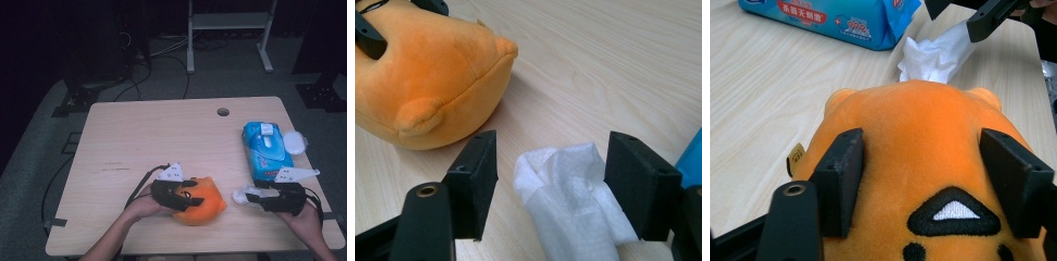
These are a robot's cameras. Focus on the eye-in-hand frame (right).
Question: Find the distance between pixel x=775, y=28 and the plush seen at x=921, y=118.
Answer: 274mm.

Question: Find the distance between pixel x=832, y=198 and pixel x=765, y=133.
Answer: 149mm.

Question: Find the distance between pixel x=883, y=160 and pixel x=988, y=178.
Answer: 39mm.

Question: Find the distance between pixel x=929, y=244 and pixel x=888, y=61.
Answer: 232mm.

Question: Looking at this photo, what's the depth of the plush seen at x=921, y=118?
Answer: 90mm.

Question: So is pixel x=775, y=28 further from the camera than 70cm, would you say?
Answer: No.

